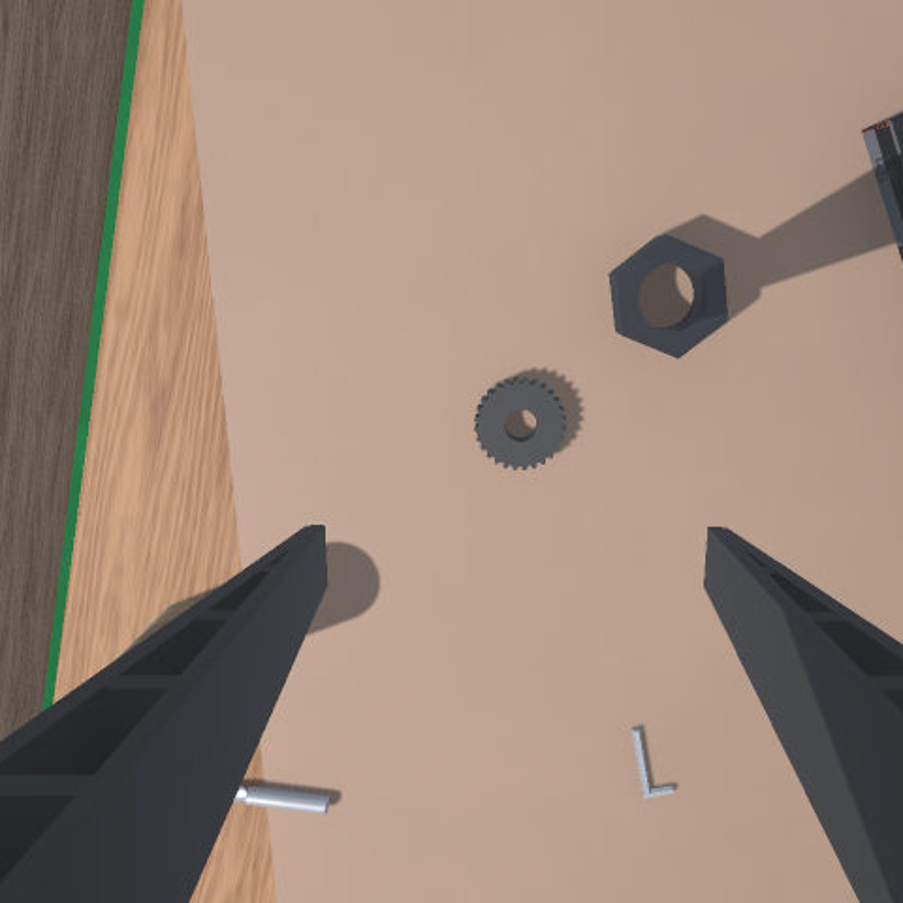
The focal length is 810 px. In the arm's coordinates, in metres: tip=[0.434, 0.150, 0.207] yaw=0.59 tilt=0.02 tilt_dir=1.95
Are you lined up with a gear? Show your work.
Gear: pixel (527, 444)
Going straight down, the gripper lands at: (508, 424)
Error right in the picture ≈ 0.007 m
Error up in the picture ≈ -0.006 m
Picture right, in the arm's axes = (cos(yaw), sin(yaw)) = (cos(0.59), sin(0.59)) = (0.831, 0.556)
Picture up, in the arm's axes = (-sin(yaw), cos(yaw)) = (-0.556, 0.831)
Move = error right × picture right + error up × picture up = 0.007 × (0.831, 0.556) + (-0.006) × (-0.556, 0.831) = (0.009, -0.001) m
New position = tip + move = (0.434, 0.150) + (0.009, -0.001) = (0.443, 0.149) m
Distance to move = √(0.009² + (-0.001)²) = 0.009 m
Lined up (within 0.02 m)? 0.009 < 0.02, so yes
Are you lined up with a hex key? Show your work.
Hex key: pixel (644, 768)
Going straight down, the gripper lands at: (508, 424)
Error right in the picture ≈ 0.060 m
Error up in the picture ≈ -0.151 m
Picture right, in the arm's axes = (cos(yaw), sin(yaw)) = (cos(0.59), sin(0.59)) = (0.831, 0.556)
Picture up, in the arm's axes = (-sin(yaw), cos(yaw)) = (-0.556, 0.831)
Move = error right × picture right + error up × picture up = 0.060 × (0.831, 0.556) + (-0.151) × (-0.556, 0.831) = (0.134, -0.092) m
New position = tip + move = (0.434, 0.150) + (0.134, -0.092) = (0.568, 0.058) m
Distance to move = √(0.134² + (-0.092)²) = 0.163 m
Lined up (within 0.02 m)? 0.163 ≥ 0.02, so no
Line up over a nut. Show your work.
Nut: pixel (702, 305)
Going straight down, the gripper lands at: (508, 424)
Error right in the picture ≈ 0.070 m
Error up in the picture ≈ 0.048 m
Picture right, in the arm's axes = (cos(yaw), sin(yaw)) = (cos(0.59), sin(0.59)) = (0.831, 0.556)
Picture up, in the arm's axes = (-sin(yaw), cos(yaw)) = (-0.556, 0.831)
Move = error right × picture right + error up × picture up = 0.070 × (0.831, 0.556) + 0.048 × (-0.556, 0.831) = (0.031, 0.079) m
New position = tip + move = (0.434, 0.150) + (0.031, 0.079) = (0.465, 0.229) m
Distance to move = √(0.031² + 0.079²) = 0.085 m
Already lined up (within 0.02 m)? 0.085 ≥ 0.02, so no
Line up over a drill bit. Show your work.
Drill bit: pixel (283, 800)
Going straight down, the gripper lands at: (508, 424)
Error right in the picture ≈ -0.095 m
Error up in the picture ≈ -0.164 m
Picture right, in the arm's axes = (cos(yaw), sin(yaw)) = (cos(0.59), sin(0.59)) = (0.831, 0.556)
Picture up, in the arm's axes = (-sin(yaw), cos(yaw)) = (-0.556, 0.831)
Move = error right × picture right + error up × picture up = -0.095 × (0.831, 0.556) + (-0.164) × (-0.556, 0.831) = (0.012, -0.189) m
New position = tip + move = (0.434, 0.150) + (0.012, -0.189) = (0.446, -0.039) m
Distance to move = √(0.012² + (-0.189)²) = 0.189 m
Already lined up (within 0.02 m)? 0.189 ≥ 0.02, so no
